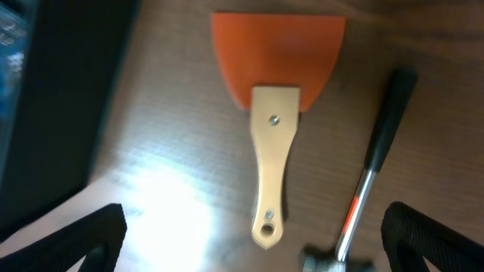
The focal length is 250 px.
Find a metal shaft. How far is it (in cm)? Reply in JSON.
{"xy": [368, 174], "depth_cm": 19.5}
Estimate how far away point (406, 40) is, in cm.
18.4
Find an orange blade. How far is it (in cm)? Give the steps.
Location: (277, 49)
Edge pixels: (219, 60), (334, 64)
Apparent size = √((334 − 219)² + (64 − 60)²) = 115 px
Physical size ≈ 8.6 cm
Distance from the camera = focal length × physical size / apparent size = 250 × 8.6 / 115 = 18.7 cm
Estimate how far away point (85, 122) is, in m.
0.18
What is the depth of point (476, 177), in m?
0.20
